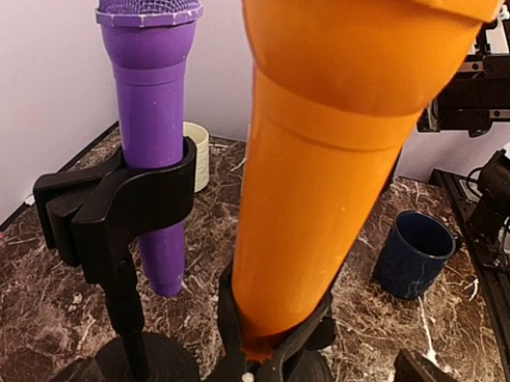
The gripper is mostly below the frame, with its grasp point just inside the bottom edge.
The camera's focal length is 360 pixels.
What's the approach-axis offset to the purple microphone at <150, 8> from the fingertips? Use centimetres.
Answer: Roughly 8.3 centimeters.
How much farther forward along the gripper's pointing direction is the stand at <95, 210> than the fingertips? Use centimetres.
Answer: Roughly 6.8 centimeters.
how far should the hand go to the side and up or down to be in front of the purple microphone at <150, 8>
Use centimetres.
Answer: 3.9 centimeters to the left / 10.2 centimeters up.
Check the distance from my fingertips to the orange microphone at <363, 28>. Use centimetres.
Answer: Roughly 9.2 centimeters.
Follow the gripper's pointing line: does it get within 4 centimeters of the stand at <95, 210>?
Answer: No.
